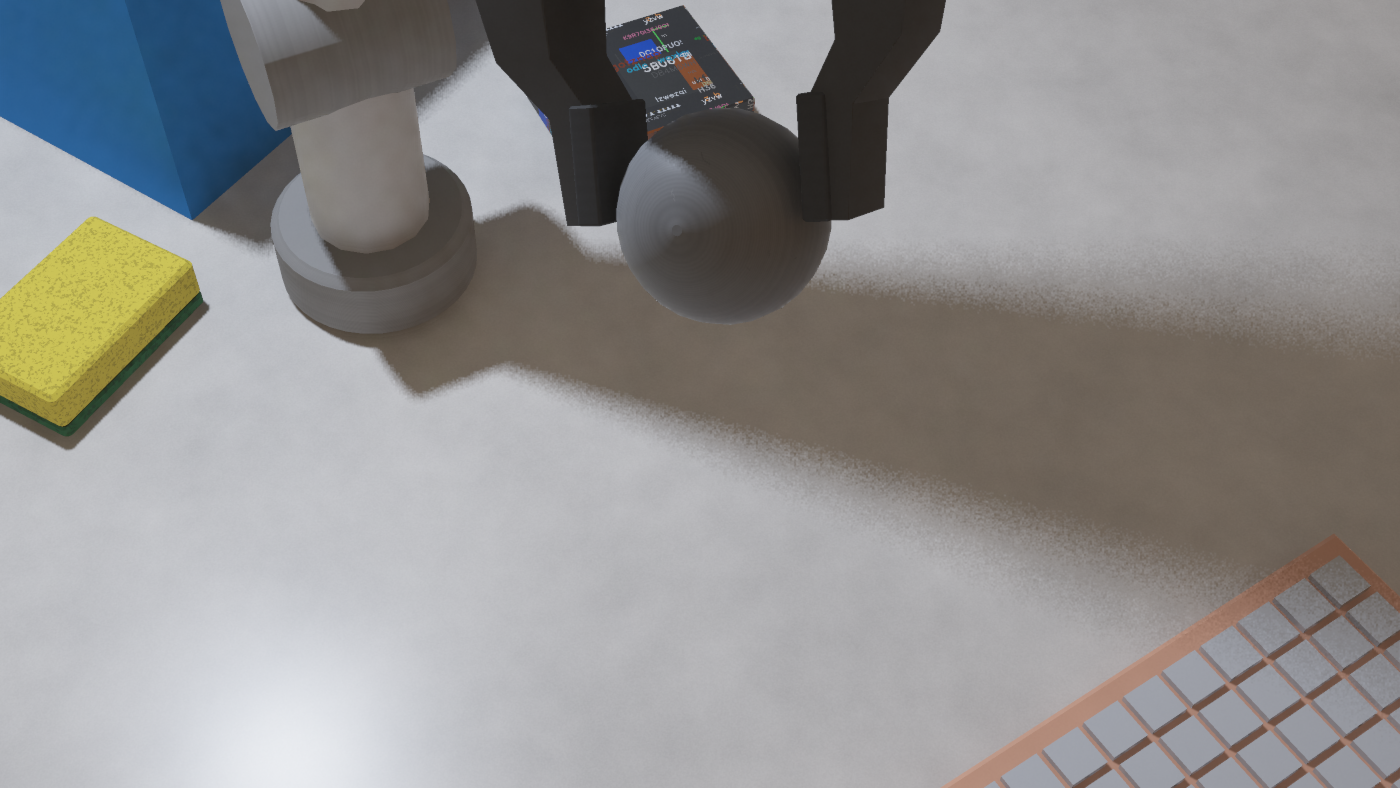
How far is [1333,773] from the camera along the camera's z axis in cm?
57.7

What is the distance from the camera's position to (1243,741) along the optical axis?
587 millimetres

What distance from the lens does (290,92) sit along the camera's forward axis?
59.5 centimetres

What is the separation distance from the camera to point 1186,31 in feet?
2.769

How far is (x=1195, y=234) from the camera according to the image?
757 mm

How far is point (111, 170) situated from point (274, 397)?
15.5cm

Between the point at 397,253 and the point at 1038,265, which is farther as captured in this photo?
the point at 1038,265

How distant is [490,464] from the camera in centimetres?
66.7

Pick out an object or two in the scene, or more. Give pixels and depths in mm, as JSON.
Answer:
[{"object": "sponge", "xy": [88, 322], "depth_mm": 672}]

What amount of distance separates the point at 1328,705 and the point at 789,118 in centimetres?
36.6

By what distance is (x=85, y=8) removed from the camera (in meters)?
0.667

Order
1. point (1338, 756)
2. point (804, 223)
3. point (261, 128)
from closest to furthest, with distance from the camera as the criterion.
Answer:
point (804, 223), point (1338, 756), point (261, 128)

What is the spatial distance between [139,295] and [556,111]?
40.8 cm

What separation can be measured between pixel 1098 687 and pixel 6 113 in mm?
554

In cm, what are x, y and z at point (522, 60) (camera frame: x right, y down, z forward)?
(-3.5, -6.6, 32.8)

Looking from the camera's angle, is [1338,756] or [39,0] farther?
[39,0]

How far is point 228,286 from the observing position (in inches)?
28.36

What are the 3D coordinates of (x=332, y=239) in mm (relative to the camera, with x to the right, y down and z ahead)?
(-152, -64, 687)
